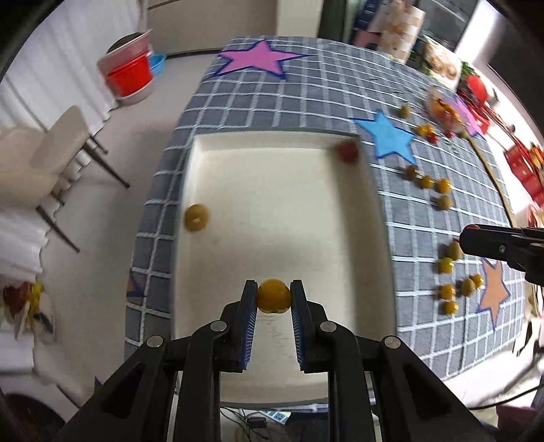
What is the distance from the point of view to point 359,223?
0.750 ft

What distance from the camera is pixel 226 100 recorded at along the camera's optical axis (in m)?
0.29

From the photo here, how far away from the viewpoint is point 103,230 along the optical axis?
2.538 ft

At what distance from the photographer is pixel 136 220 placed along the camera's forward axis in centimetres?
79.5

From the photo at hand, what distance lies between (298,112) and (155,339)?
0.33 metres

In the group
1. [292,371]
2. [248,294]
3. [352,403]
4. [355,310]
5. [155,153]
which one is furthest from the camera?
[155,153]

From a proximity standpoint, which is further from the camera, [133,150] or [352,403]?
[133,150]

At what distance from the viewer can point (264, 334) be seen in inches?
7.39

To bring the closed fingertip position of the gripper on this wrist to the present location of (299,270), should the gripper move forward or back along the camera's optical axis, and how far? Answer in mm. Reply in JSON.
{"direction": "forward", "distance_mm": 78}

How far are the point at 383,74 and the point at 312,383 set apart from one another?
623 mm

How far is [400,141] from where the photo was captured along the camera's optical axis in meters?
0.28

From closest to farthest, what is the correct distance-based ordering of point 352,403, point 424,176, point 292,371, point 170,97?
point 352,403
point 292,371
point 424,176
point 170,97

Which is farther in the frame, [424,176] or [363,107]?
[363,107]

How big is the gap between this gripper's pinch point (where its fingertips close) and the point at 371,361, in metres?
0.08

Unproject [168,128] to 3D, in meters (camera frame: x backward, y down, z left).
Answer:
(-0.969, -0.584, 0.595)

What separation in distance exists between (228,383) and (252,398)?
0.104 ft

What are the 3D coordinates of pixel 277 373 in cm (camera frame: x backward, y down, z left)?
(-17.5, 14.1, -0.4)

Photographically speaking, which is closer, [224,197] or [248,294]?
[248,294]

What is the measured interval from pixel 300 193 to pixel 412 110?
348 millimetres

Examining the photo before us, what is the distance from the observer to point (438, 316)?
0.20m

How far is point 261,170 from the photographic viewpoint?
0.809 ft

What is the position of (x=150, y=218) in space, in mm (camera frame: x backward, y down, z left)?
(-225, -17, 152)

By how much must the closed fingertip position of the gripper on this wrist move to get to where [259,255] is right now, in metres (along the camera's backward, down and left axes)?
(-0.082, -0.011, 0.015)

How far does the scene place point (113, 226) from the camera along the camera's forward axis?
783 mm

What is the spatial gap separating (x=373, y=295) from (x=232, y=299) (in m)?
0.15

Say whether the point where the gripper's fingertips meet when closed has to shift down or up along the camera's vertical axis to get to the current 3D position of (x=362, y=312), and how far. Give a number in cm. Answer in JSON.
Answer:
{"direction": "down", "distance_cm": 5.1}

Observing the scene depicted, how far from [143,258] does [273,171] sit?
18.7cm
